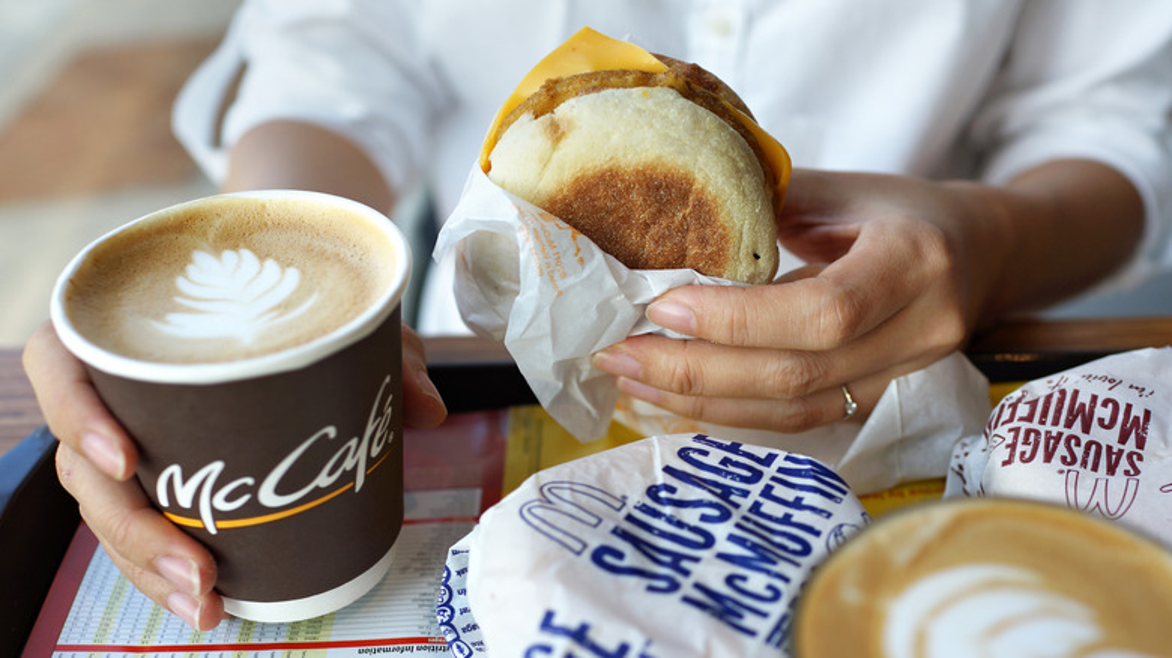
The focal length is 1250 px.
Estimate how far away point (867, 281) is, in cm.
39.7
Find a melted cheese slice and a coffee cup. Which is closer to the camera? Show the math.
Melted cheese slice: pixel (615, 57), depth ~ 39.2 cm
Coffee cup: pixel (257, 383), depth ~ 30.5 cm
Compare the depths: 30.5 < 39.2
Closer to the camera: coffee cup
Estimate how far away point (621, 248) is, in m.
0.375
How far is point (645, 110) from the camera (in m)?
0.364
